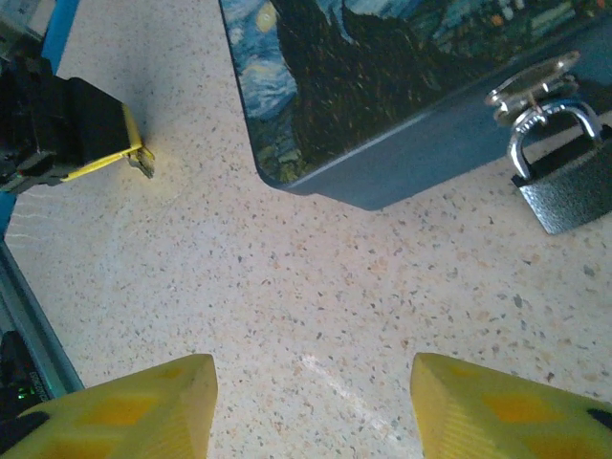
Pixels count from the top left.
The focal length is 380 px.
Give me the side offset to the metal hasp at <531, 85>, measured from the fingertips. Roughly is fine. 6 cm right
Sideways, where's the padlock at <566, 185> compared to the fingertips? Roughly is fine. 8 cm right
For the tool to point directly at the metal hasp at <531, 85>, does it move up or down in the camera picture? Up
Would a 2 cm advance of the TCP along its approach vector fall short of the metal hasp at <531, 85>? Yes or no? Yes
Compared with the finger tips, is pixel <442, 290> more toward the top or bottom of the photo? Top
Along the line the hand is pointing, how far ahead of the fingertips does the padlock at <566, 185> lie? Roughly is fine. About 5 cm
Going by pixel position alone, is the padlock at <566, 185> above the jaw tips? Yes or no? Yes
